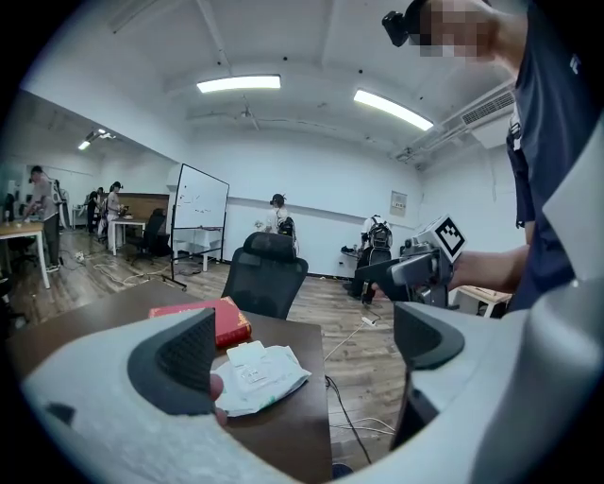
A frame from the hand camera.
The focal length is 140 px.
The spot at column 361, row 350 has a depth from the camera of 1.19 m.
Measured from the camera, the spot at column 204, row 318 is 0.08 m away.
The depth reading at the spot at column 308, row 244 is 3.08 m.
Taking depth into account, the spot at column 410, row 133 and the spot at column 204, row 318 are 3.62 m apart.
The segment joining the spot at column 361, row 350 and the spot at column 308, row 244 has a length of 2.21 m.
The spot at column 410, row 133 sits 2.06 m from the camera.
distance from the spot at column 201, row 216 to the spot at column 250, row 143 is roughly 1.91 m
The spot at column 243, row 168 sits 2.75 m from the camera.
